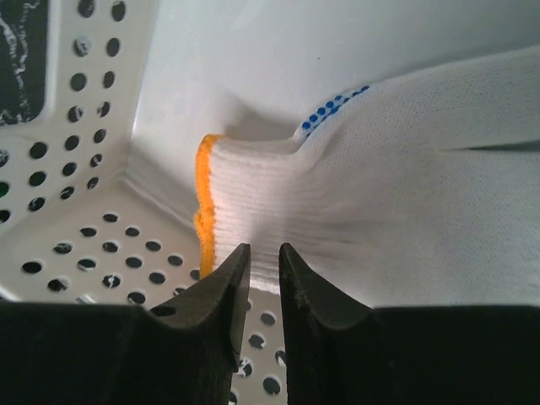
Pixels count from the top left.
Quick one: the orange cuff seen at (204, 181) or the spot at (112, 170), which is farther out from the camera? The spot at (112, 170)
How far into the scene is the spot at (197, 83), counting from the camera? 157 mm
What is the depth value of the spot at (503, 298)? 129 mm
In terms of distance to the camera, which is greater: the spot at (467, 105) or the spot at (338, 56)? The spot at (338, 56)
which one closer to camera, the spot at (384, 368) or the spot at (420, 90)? The spot at (384, 368)
